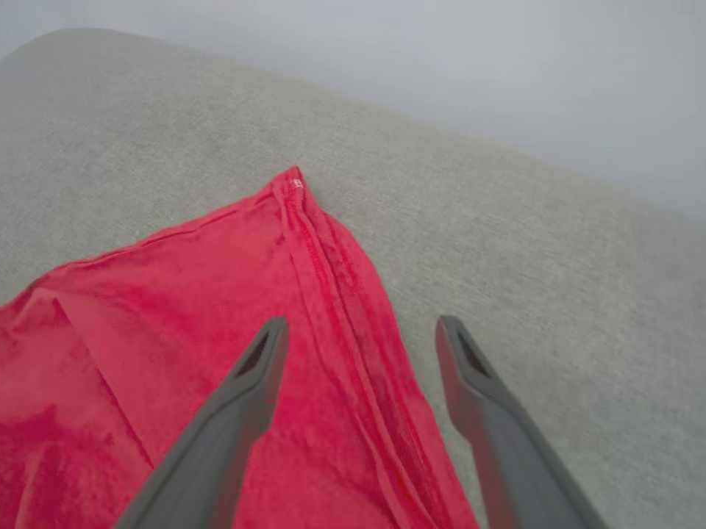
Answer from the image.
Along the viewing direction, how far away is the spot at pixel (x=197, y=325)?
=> 22.2cm
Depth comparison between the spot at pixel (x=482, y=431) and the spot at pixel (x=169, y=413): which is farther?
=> the spot at pixel (x=169, y=413)
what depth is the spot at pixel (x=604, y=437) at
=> 18.6cm
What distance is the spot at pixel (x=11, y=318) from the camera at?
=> 22.5cm
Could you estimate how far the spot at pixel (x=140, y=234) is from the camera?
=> 25.6cm
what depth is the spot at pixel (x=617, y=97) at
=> 32.7cm
